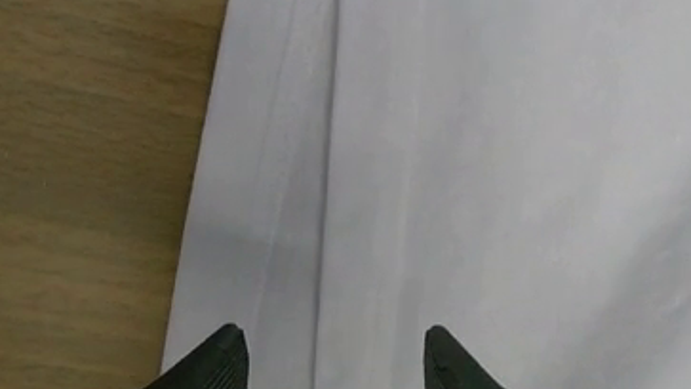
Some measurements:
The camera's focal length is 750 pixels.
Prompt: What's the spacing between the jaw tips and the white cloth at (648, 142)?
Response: 10cm

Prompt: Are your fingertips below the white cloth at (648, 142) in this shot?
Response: yes

